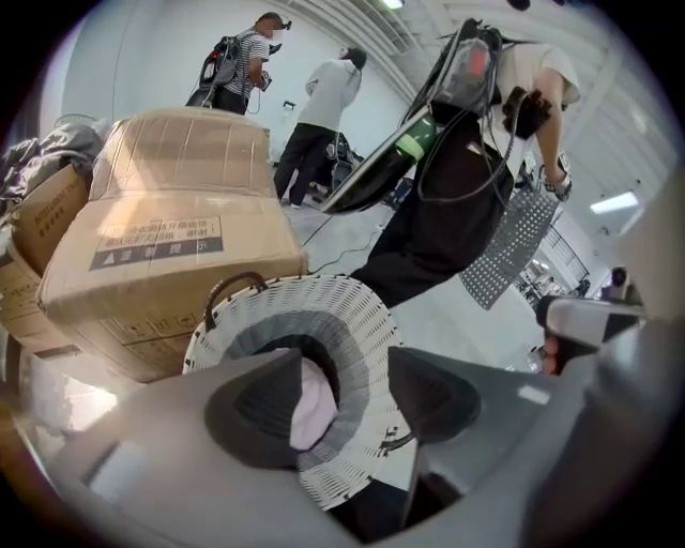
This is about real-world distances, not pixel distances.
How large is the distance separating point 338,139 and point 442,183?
5.413ft

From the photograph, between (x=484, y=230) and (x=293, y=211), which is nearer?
(x=484, y=230)

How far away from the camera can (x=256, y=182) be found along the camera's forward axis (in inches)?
15.72

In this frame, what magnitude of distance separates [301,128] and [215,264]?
1323 mm

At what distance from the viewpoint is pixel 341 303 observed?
1.318 ft

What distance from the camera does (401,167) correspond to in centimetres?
33.2

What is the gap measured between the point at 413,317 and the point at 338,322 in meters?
0.852

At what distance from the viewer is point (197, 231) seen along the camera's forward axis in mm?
211

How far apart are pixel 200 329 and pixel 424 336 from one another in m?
1.163

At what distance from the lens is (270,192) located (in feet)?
1.377

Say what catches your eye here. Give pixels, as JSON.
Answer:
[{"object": "cloth", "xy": [311, 406]}, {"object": "basket", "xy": [354, 309]}]

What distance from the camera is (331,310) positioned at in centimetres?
41.6

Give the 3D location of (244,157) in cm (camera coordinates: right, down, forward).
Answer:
(-30.1, -34.0, 37.4)

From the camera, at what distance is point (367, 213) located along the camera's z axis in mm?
2238

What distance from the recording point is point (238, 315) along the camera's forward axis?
232mm

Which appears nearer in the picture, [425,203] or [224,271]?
[224,271]

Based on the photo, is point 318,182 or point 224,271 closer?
point 224,271

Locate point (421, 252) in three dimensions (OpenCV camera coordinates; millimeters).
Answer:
(223, -60, 453)
